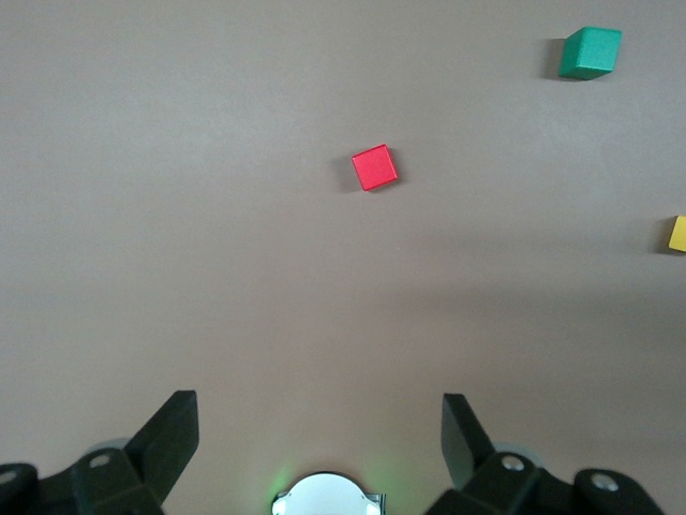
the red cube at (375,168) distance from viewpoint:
564 millimeters.
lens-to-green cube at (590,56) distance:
532 millimeters.
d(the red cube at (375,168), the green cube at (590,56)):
310 millimeters.
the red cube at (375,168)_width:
49 millimeters.
